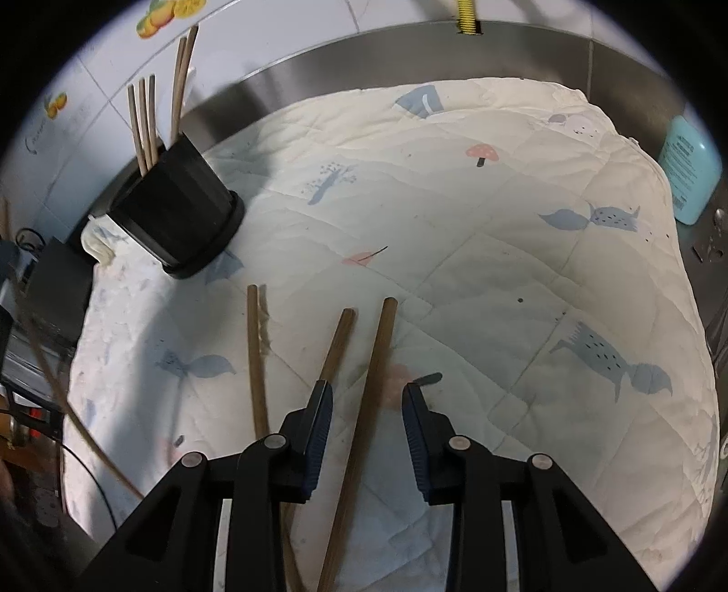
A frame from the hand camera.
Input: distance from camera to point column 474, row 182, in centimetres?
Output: Close to 18.2 cm.
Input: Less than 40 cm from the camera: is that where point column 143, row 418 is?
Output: Yes
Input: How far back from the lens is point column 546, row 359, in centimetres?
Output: Approximately 11.9 cm.
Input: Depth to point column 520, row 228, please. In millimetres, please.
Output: 155 mm.
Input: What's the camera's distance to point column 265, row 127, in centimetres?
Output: I'd say 26.1 cm.
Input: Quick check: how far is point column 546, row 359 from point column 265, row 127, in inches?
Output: I'd say 13.8 in.
